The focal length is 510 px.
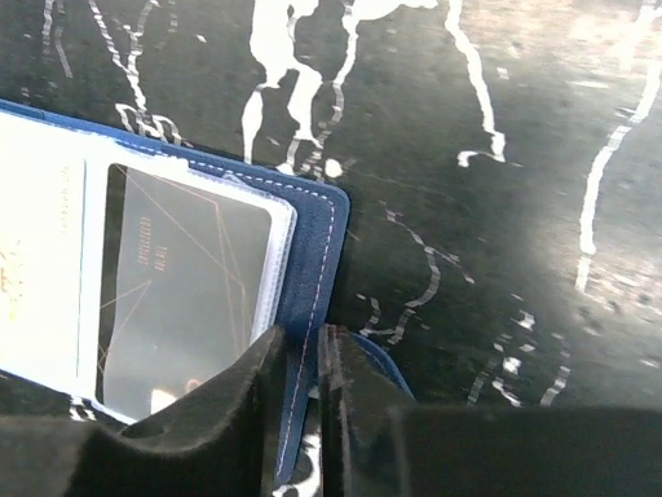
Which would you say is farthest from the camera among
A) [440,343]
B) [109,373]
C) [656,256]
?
[109,373]

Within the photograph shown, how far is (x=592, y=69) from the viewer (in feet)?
0.383

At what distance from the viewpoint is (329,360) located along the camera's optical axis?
4.70 inches

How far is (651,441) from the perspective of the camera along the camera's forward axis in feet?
0.107

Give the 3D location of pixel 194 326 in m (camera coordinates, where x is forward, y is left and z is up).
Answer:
(0.162, 0.044, -0.025)

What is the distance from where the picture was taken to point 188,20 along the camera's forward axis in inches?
5.62

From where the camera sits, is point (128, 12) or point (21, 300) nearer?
point (128, 12)

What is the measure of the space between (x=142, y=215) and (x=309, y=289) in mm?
57

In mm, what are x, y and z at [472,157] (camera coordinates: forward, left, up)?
(129, -36, 23)

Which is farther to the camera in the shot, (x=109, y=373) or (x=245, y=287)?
(x=109, y=373)

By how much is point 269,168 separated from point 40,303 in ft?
0.324

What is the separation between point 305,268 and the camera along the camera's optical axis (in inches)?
5.84

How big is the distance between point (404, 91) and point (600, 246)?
62 mm

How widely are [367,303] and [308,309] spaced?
1.8 cm

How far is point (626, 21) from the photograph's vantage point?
4.43 inches

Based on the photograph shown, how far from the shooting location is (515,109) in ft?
0.405

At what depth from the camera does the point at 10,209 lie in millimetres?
169

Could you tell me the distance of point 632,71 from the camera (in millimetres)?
114

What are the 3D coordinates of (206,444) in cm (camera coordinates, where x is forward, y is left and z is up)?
(6.0, 1.5, -2.4)

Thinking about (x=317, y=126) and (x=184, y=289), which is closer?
(x=317, y=126)

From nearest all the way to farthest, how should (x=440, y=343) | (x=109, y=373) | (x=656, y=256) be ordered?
(x=656, y=256), (x=440, y=343), (x=109, y=373)

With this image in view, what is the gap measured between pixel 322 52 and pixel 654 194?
0.288 ft

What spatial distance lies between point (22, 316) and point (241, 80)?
11.7 cm
